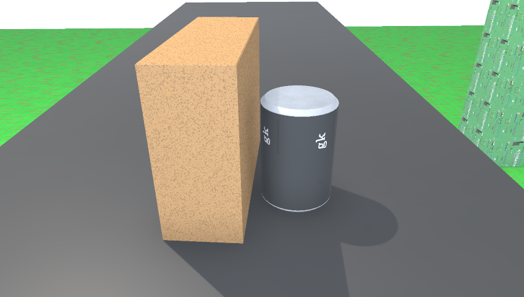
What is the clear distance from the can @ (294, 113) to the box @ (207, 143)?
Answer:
Around 10mm
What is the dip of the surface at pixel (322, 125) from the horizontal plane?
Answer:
Around 90 degrees
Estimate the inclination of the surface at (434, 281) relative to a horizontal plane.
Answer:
Around 0 degrees
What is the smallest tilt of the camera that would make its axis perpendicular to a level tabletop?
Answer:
Around 62 degrees
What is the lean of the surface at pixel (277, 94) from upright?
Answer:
Around 90 degrees
